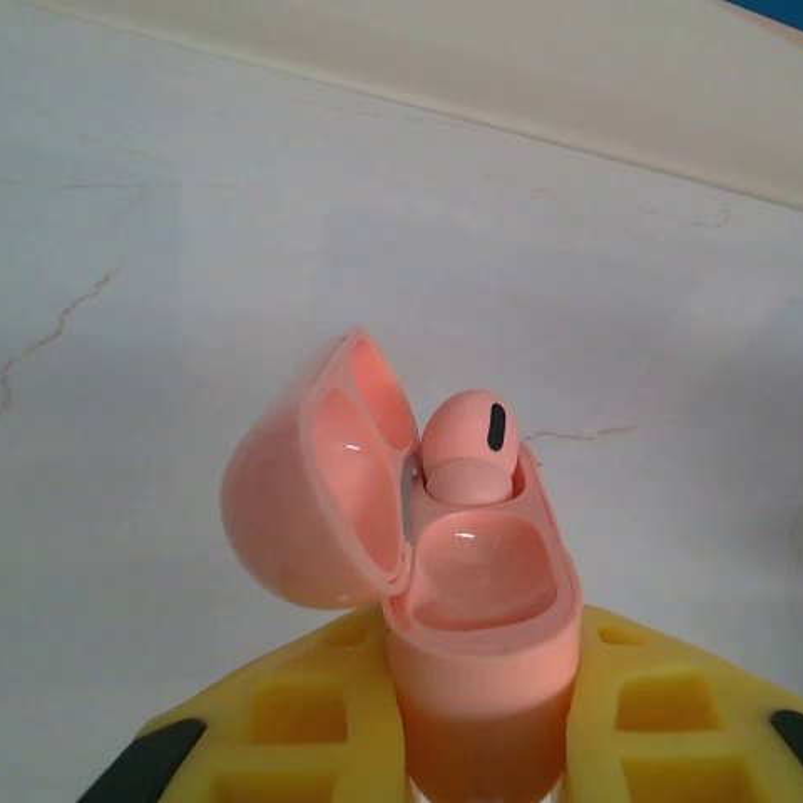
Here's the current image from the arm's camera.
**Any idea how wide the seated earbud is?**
1.3 centimeters

